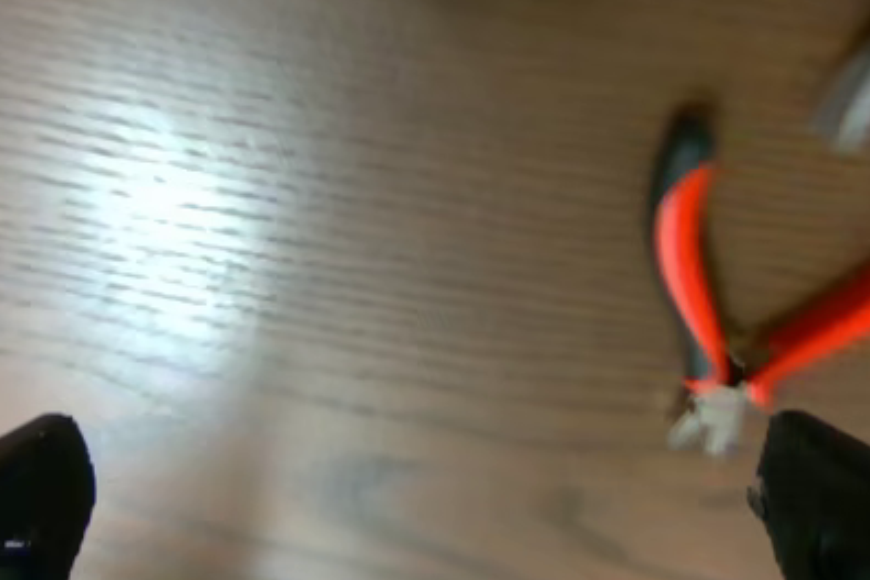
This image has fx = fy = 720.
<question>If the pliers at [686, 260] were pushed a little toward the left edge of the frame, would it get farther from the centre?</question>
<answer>no</answer>
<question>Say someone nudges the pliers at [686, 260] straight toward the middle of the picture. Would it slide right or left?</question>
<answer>left</answer>
